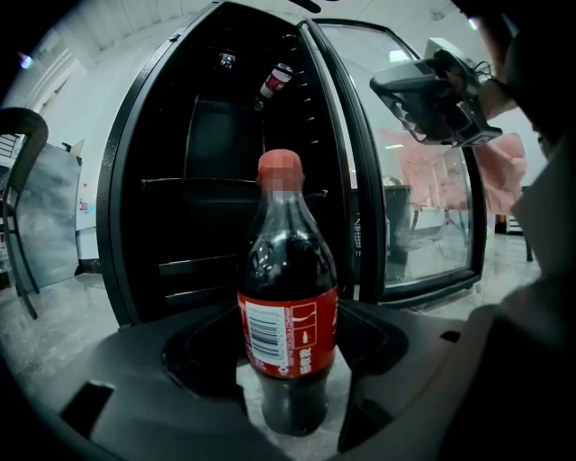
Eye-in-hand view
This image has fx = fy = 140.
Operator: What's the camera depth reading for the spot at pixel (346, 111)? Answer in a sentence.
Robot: From the viewpoint of this photo, the spot at pixel (346, 111) is 0.213 metres away.
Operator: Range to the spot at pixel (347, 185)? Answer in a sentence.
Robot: The spot at pixel (347, 185) has a depth from the camera of 0.255 metres.
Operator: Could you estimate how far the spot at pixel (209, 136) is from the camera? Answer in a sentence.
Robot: The depth of the spot at pixel (209, 136) is 0.371 metres.
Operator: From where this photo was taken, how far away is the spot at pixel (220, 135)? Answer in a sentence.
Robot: The camera is separated from the spot at pixel (220, 135) by 0.391 metres.
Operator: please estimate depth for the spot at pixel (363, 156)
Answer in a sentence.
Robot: The depth of the spot at pixel (363, 156) is 0.211 metres.
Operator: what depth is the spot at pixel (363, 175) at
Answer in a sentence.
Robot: The distance from the camera to the spot at pixel (363, 175) is 0.217 metres.
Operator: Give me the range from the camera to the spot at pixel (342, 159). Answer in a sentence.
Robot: The depth at the spot at pixel (342, 159) is 0.250 metres.
